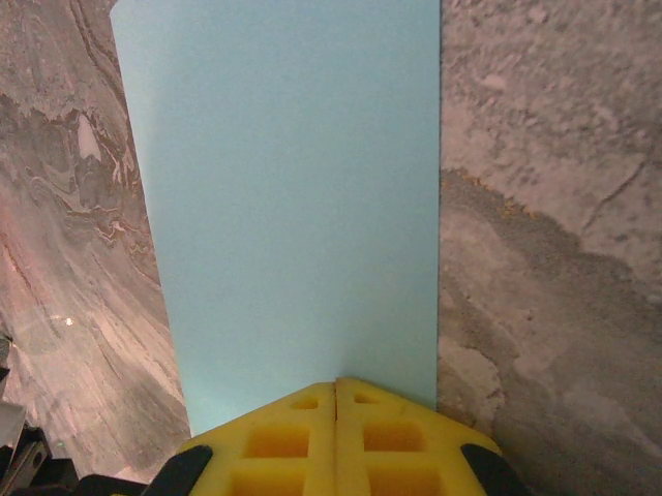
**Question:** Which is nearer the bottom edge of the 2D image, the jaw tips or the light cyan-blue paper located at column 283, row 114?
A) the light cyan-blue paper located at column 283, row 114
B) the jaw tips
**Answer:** B

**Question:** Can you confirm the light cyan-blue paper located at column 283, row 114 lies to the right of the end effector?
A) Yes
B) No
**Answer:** B

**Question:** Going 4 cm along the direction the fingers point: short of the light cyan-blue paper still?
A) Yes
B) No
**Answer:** B

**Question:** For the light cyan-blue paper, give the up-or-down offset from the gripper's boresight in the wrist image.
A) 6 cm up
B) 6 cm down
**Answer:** A

